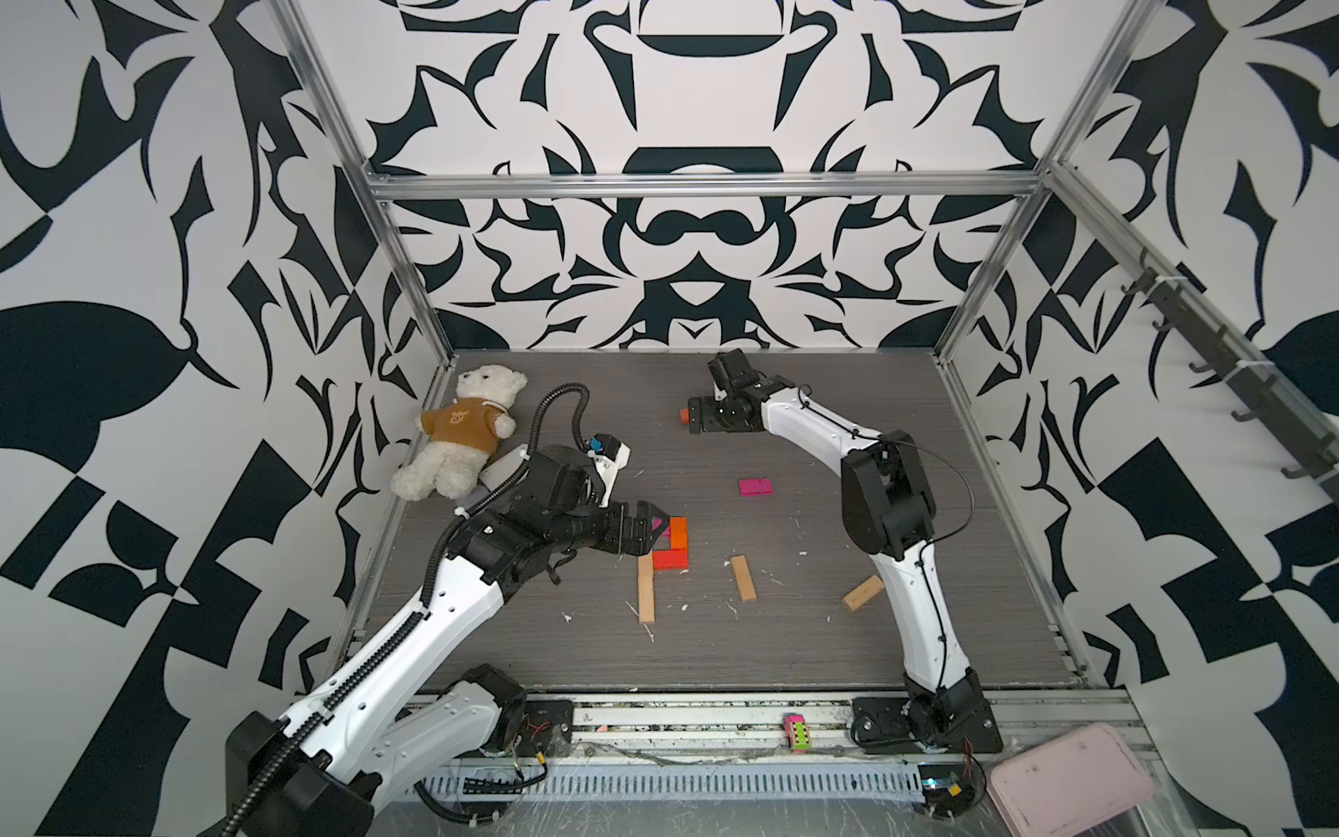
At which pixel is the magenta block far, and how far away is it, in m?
(747, 486), 1.000 m
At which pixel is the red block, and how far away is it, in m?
(675, 559), 0.913 m
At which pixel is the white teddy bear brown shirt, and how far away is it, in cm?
(463, 433), 99.6 cm
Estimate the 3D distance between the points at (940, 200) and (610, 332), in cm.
72.6
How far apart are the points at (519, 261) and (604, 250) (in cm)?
17.8
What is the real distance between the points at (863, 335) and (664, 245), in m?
0.53
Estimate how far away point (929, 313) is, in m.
1.20
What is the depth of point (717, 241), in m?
1.06
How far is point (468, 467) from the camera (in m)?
0.92
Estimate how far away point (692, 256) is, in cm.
108.9
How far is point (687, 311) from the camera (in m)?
1.18
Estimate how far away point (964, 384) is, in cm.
123.6
